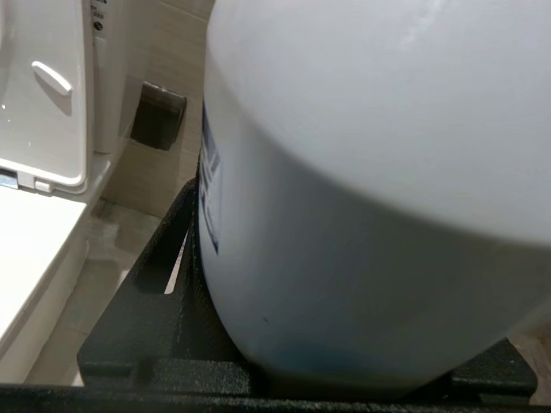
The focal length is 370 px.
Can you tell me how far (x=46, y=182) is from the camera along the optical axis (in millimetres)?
480

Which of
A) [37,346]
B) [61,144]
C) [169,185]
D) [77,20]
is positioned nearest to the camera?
[77,20]

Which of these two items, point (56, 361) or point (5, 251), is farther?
point (56, 361)

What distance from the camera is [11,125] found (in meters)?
0.425

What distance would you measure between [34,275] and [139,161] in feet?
1.669

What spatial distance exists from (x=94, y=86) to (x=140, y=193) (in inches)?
24.07

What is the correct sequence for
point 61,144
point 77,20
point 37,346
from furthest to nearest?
point 37,346, point 61,144, point 77,20

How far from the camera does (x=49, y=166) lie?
465 millimetres

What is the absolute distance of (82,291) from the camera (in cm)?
85.6

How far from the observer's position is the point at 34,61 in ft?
1.243

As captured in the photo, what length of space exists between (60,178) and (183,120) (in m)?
0.355

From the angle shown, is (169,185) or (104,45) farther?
(169,185)

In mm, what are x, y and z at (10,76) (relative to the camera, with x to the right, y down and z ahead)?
(-294, -144, 386)

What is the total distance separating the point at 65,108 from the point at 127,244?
0.636m

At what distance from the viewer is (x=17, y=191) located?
487mm

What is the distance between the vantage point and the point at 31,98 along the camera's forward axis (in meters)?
0.405

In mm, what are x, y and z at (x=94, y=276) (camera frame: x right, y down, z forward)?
(-454, 174, 893)

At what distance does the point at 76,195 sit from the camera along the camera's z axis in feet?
1.660

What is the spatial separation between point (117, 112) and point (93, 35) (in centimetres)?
14.5

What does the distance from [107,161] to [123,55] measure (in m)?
0.194

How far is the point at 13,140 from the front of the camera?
0.438 m

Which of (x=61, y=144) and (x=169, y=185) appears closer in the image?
(x=61, y=144)

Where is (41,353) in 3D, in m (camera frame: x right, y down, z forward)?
(-0.493, 0.308, 0.737)
